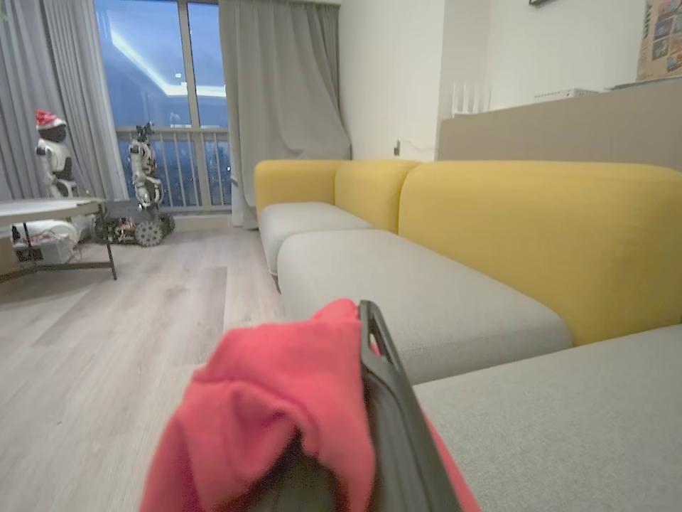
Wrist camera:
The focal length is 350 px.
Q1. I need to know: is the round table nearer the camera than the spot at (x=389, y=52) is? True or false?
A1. true

